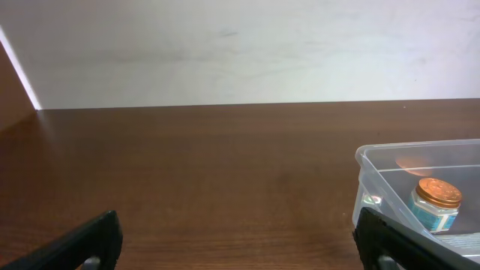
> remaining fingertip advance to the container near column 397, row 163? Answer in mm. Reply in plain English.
The forward offset of the container near column 397, row 163 from the gripper's fingertips along the gripper's axis is 157 mm.
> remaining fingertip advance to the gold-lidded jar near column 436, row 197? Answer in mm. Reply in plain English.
The forward offset of the gold-lidded jar near column 436, row 197 from the gripper's fingertips along the gripper's axis is 131 mm.
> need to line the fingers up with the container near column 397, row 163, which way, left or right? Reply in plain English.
In this image, the container near column 397, row 163 sits on the gripper's right.
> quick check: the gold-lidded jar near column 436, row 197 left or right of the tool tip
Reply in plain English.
With the gripper as reference, the gold-lidded jar near column 436, row 197 sits to the right.
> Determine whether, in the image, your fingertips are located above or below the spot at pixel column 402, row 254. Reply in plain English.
In the image, the fingertips are above the spot at pixel column 402, row 254.
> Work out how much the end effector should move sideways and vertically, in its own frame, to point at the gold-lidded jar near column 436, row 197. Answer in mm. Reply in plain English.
The alignment correction needed for the gold-lidded jar near column 436, row 197 in the tool frame is 208 mm right and 100 mm down.
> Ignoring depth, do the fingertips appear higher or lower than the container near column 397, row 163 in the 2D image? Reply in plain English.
The fingertips are lower in the 2D image.
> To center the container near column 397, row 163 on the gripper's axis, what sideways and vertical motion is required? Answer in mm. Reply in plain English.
The sideways and vertical offset from the gripper's axis to the container near column 397, row 163 is 174 mm right and 74 mm down.
